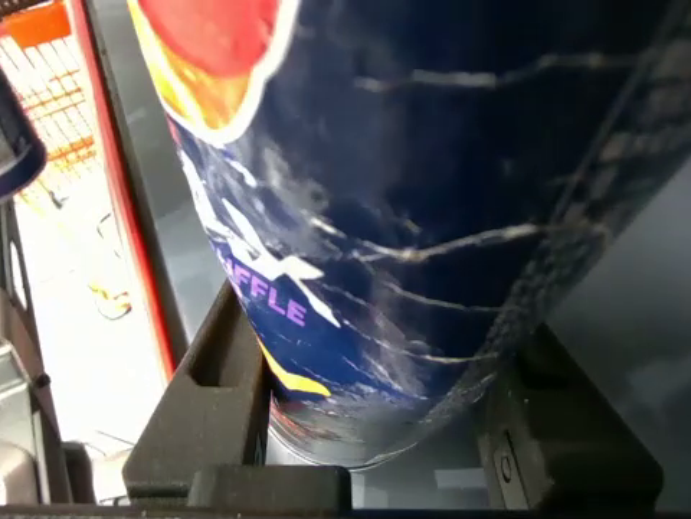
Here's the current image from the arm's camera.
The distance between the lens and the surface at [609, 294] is 0.215m.
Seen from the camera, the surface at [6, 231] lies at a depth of 0.389m.
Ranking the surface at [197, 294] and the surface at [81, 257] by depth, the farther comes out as the surface at [81, 257].
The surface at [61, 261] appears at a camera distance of 1.222m.
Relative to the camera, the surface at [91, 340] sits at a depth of 1.122m.
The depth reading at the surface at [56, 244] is 1.248m.
